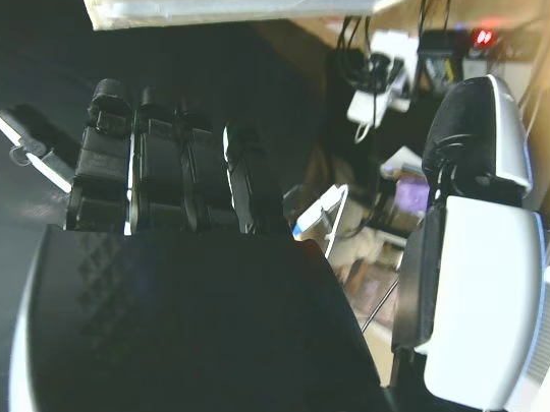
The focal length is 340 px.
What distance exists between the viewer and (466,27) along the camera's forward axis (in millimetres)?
526

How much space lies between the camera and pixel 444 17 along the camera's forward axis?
0.546m

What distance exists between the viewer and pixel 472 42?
524 millimetres

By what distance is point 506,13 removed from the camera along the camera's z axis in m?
0.494

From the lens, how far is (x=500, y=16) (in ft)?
1.634
